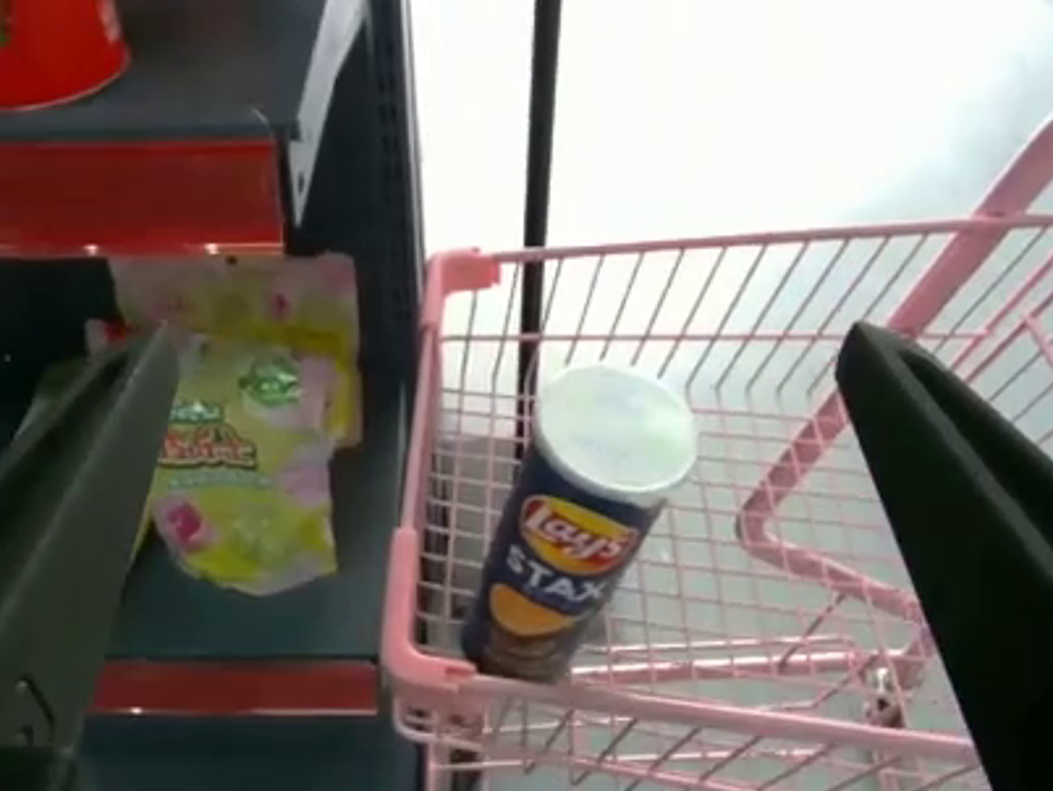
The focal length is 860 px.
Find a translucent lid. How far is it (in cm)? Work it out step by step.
Location: (611, 420)
Edges: (536, 413), (696, 453)
Size in pixels = sqrt((696 - 536)**2 + (453 - 413)**2) = 165 px
Physical size ~ 6.6 cm
Depth = focal length * physical size / size in pixels = 860 * 6.6 / 165 = 34.4 cm
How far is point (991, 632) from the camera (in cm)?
8.6
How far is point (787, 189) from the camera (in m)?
1.863
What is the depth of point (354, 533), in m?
0.671
